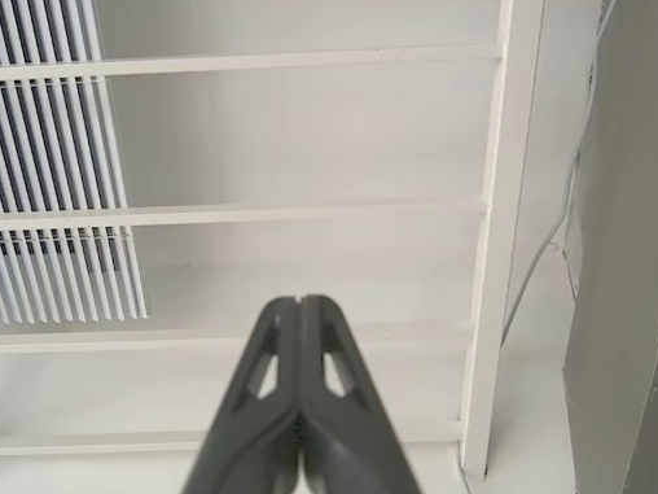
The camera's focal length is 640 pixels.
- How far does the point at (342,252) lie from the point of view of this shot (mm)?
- Depth: 1103 millimeters.
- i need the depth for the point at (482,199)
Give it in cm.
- Roughly 83.4 centimeters from the viewpoint.
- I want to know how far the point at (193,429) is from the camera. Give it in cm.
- It's about 106.9 centimeters away.
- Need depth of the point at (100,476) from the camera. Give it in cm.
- About 106.0 centimeters.
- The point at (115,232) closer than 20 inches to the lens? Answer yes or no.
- no
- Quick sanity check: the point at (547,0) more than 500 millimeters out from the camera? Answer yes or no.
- yes
